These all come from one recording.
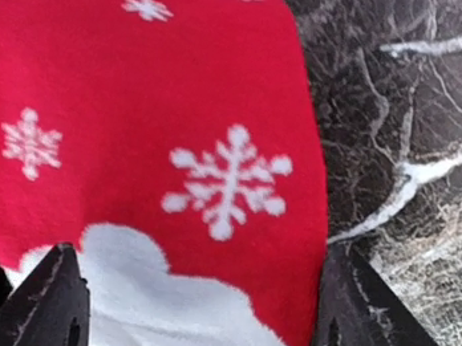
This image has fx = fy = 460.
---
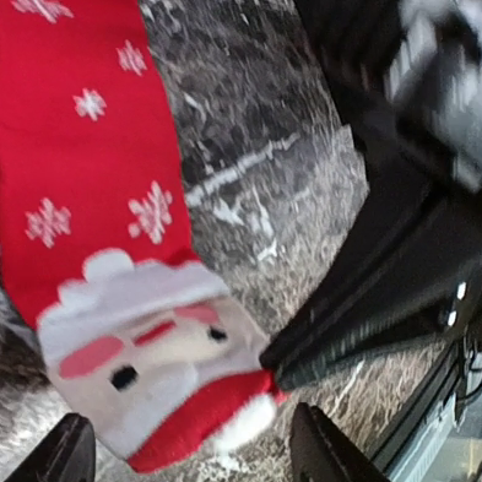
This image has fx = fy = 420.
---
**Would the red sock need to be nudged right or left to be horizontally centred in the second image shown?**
right

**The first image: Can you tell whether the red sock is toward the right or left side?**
left

